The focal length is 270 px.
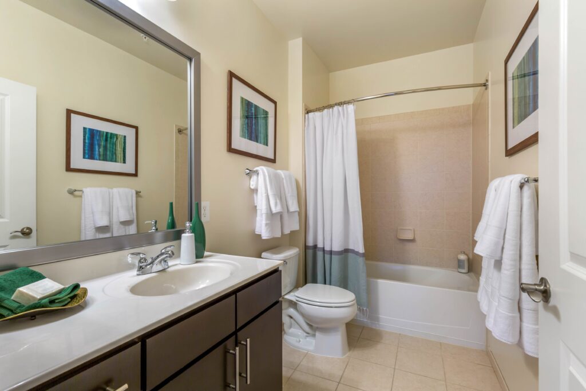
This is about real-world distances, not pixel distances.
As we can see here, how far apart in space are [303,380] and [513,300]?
1204 millimetres

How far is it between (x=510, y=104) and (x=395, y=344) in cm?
177

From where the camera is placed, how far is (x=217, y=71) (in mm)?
1637

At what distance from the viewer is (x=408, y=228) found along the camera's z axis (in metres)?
2.73

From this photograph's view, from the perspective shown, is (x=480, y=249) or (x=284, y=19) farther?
(x=284, y=19)

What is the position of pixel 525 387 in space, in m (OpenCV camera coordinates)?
(1.04, 0.86, 1.20)

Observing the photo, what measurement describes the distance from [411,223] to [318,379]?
5.71 feet

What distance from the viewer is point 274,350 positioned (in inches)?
46.2

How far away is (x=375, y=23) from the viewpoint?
2209 millimetres

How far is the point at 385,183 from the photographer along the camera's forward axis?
283 centimetres

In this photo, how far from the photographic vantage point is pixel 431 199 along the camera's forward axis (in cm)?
264

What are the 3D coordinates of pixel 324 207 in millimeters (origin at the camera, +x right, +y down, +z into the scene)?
(269, 106, 2303)

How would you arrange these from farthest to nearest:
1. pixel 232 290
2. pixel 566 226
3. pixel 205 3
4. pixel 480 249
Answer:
1. pixel 205 3
2. pixel 480 249
3. pixel 232 290
4. pixel 566 226

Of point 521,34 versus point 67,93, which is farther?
point 521,34

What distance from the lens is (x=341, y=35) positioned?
2.38m

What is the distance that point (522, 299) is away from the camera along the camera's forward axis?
1.10m

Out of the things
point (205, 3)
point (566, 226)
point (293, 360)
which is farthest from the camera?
point (293, 360)

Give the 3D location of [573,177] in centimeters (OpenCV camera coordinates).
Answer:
(58, -4, 56)

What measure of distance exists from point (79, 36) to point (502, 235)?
187 cm

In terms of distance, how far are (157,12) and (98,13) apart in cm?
30

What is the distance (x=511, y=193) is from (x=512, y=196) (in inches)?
0.5

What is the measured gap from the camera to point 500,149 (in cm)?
162

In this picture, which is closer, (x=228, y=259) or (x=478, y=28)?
(x=228, y=259)
